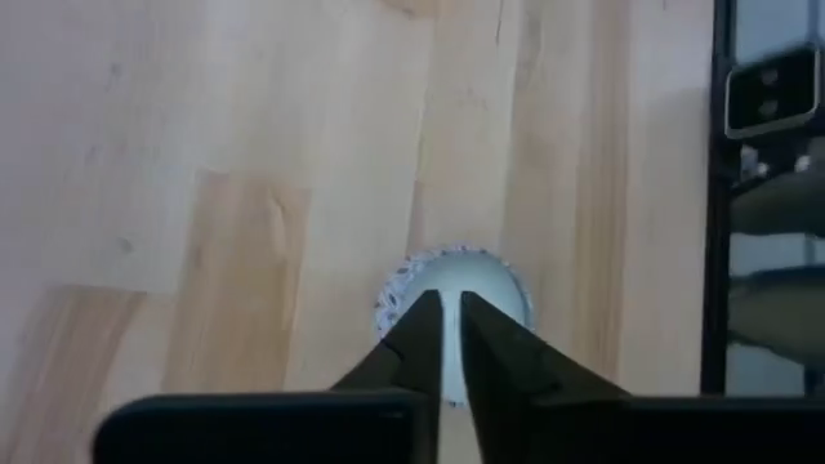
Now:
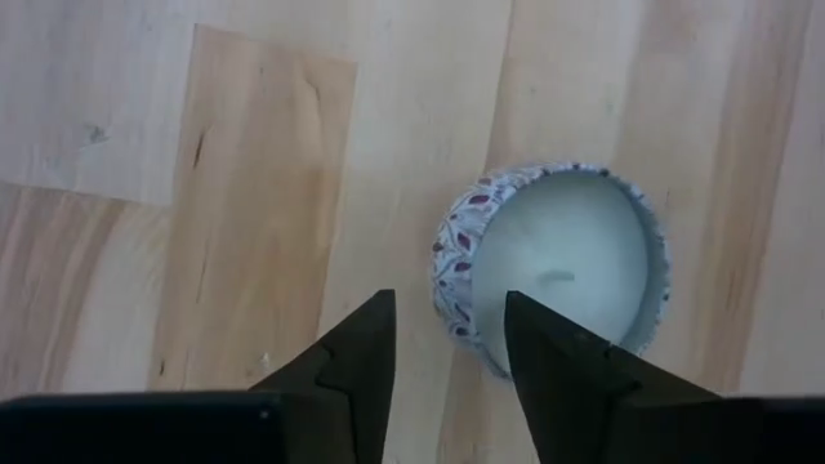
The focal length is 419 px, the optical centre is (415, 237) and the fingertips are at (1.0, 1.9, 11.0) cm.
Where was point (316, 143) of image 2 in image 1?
[282, 246]
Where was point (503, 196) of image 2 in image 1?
[417, 268]
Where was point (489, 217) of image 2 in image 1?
[408, 281]
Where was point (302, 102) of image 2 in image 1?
[272, 215]
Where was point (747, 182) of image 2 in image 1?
[599, 259]
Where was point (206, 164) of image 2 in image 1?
[203, 265]
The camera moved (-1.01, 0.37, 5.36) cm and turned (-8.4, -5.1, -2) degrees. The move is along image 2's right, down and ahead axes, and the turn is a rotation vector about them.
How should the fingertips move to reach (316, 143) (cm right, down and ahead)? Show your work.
In image 1: (282, 246)
Lens distortion: small
Corrected for the turn = (282, 246) rotated by (8.4, 5.1, 2) degrees = (322, 181)
Shift in y = 181 − 143 = 38 px
Pixels from centre = 181 − 237 = -56 px
Depth = (focal length × move down − pixels from centre × move ahead) / shift = (419 × 0.37 − (-56) × 5.36) / 38 = (155.03 − (-300.16)) / 38 = 455.19 / 38 = 12.0 cm
Right of the camera = (x − centre x) × depth / focal length = (316 − 415) × 12.0 / 419 = -2.8 cm
Down from the camera = (y − centre y) × depth / focal length = (143 − 237) × 12.0 / 419 = -2.7 cm
Offset = (right, down, depth) − fingertips = (-2.8, -2.7, 12.0) − (1.0, 1.9, 11.0) = (-3.8, -4.6, 1.0) cm
Would closing now pinch that exact spot? no
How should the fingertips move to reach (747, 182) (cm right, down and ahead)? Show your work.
In image 1: (599, 259)
Lens distortion: small
Corrected for the turn = (599, 259) rotated by (8.4, 5.1, 2) degrees = (646, 204)
Shift in x = 646 − 747 = -101 px
Pixels from centre = 646 − 415 = 231 px
Depth = (focal length × move right − pixels from centre × move ahead) / shift = (419 × (-1.01) − 231 × 5.36) / (-101) = (-423.19 − 1238.16) / (-101) = -1661.35 / (-101) = 16.4 cm
Right of the camera ≈ 13.2 cm
Down from the camera ≈ -2.2 cm
Offset = (right, down, depth) − fingertips = (13.2, -2.2, 16.4) − (1.0, 1.9, 11.0) = (12.2, -4.1, 5.4) cm
Would closing now pinch that exact spot? no
